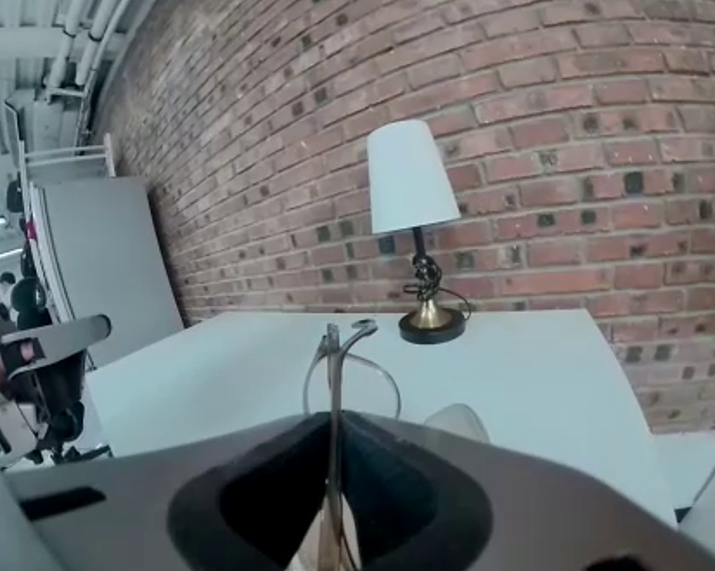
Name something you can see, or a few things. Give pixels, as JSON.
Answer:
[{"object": "thin wire-rimmed glasses", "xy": [334, 421]}, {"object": "case", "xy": [471, 421]}]

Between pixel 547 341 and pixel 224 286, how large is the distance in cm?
105.9

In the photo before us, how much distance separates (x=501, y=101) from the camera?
0.409 meters

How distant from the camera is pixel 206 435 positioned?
0.316m

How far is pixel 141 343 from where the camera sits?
0.962 m

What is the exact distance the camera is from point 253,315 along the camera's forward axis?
35.35 inches

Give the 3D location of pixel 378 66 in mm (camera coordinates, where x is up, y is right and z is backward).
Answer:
(488, 54, -485)

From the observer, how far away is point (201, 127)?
2.599ft

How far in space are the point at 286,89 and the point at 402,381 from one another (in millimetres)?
760

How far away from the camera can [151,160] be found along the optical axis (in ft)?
3.387

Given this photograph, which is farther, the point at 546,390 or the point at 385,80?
the point at 385,80

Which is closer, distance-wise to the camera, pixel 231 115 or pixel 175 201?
pixel 231 115

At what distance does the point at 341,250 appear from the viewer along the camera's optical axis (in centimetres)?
67.9

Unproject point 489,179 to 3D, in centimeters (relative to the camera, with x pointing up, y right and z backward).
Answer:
(20.9, 26.1, -47.0)

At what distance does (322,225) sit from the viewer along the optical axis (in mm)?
684

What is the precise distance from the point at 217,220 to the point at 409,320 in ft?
2.625

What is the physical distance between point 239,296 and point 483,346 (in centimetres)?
87.1

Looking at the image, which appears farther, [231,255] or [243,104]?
[231,255]
